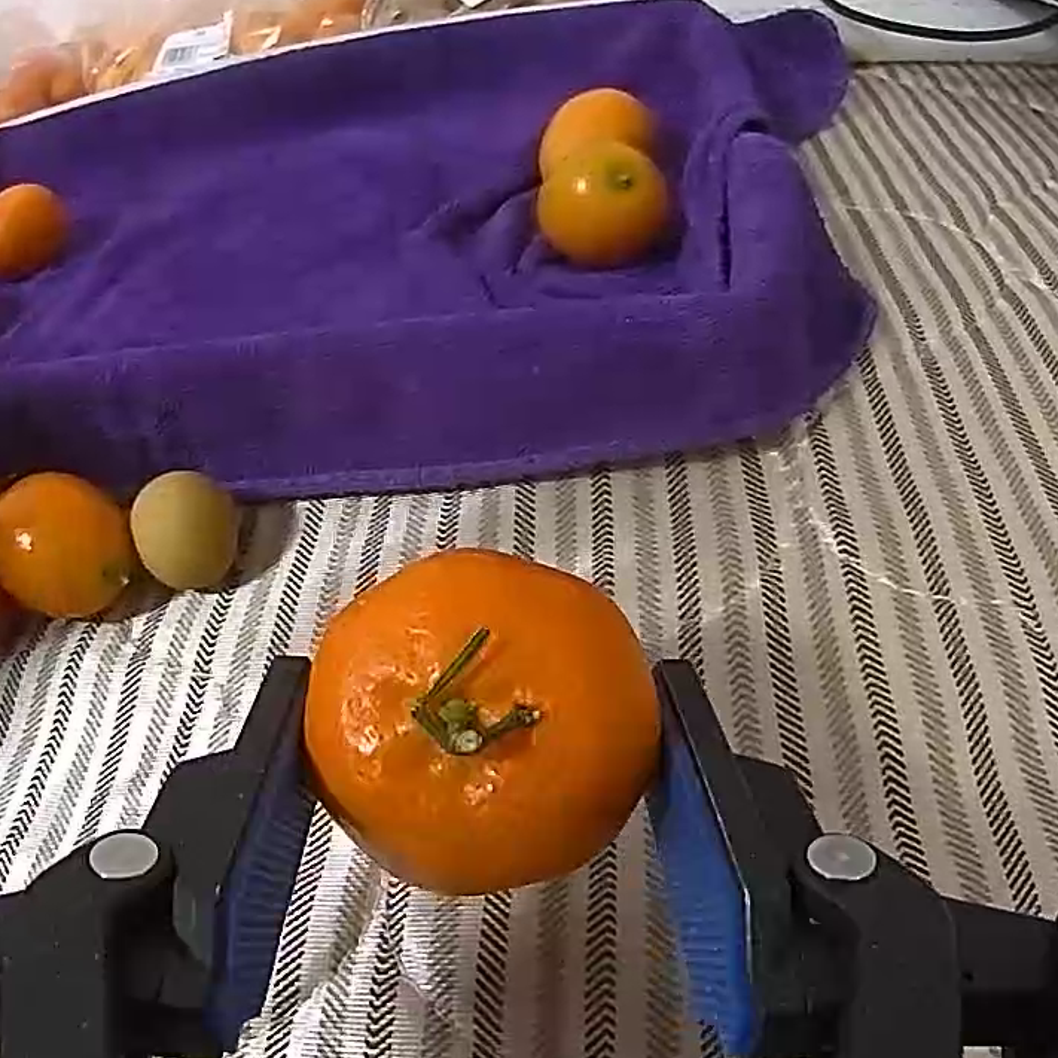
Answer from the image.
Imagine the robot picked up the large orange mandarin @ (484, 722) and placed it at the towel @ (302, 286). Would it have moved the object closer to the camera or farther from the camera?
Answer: farther
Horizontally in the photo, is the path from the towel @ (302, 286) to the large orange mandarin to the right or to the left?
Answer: right
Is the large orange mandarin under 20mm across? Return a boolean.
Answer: false
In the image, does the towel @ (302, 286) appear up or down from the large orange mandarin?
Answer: up
